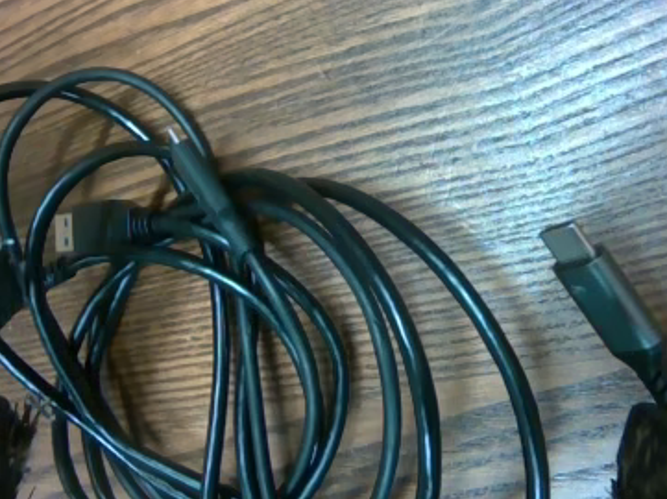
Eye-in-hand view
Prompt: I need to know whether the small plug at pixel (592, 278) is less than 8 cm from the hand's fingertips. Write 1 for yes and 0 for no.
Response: 1

